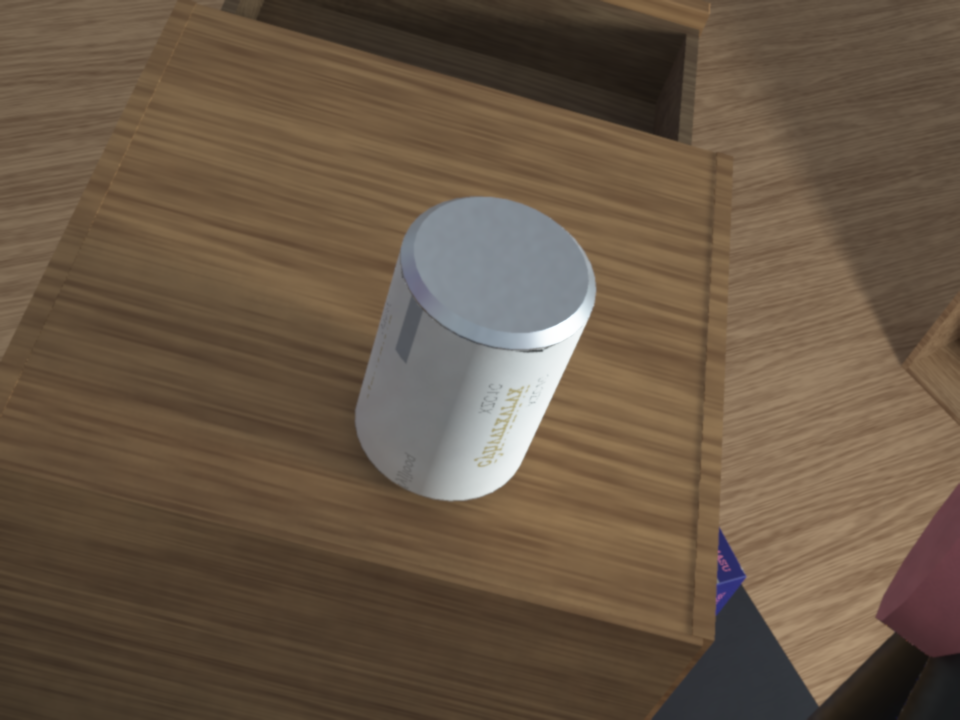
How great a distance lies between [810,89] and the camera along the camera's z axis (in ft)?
9.286

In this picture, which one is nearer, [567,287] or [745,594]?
[567,287]

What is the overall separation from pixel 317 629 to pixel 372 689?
54 millimetres

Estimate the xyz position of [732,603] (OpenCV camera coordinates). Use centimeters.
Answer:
(20.2, 19.5, 109.6)

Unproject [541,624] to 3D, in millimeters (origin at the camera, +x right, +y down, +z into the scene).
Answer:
(25, 107, 556)

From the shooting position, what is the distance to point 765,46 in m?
2.886

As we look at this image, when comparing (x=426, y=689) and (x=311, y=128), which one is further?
(x=311, y=128)

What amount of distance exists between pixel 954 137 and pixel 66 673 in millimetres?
2564

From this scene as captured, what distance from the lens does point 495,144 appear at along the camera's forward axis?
70.5 centimetres

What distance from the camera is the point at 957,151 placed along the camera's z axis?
2819mm

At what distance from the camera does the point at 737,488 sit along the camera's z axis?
2.142m

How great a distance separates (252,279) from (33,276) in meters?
1.573

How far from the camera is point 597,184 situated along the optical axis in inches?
27.73

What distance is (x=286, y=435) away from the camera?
565 millimetres

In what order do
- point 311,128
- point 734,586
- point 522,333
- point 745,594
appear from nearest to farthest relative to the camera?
point 522,333 → point 311,128 → point 734,586 → point 745,594

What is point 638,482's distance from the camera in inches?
23.35

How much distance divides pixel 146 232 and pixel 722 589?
19.19 inches
